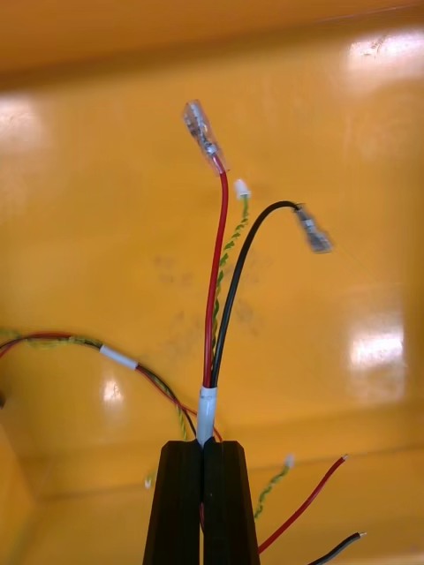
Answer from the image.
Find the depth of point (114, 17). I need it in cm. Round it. It's roughly 12 cm from the lens.
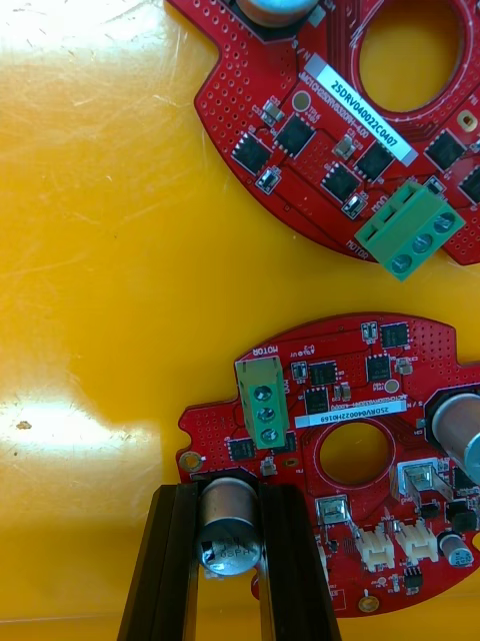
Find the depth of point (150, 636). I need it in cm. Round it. It's roughly 6 cm from the lens.
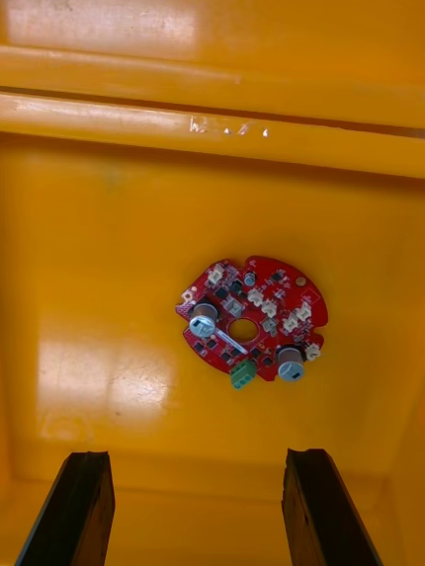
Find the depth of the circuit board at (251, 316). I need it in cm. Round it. It's roughly 25 cm from the lens.
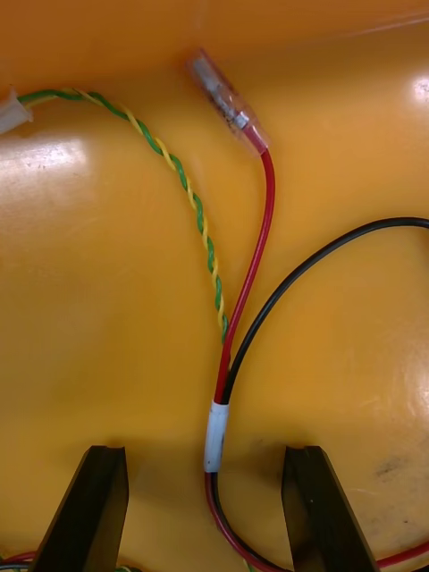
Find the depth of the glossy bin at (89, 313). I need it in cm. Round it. It's roughly 9 cm from the lens.
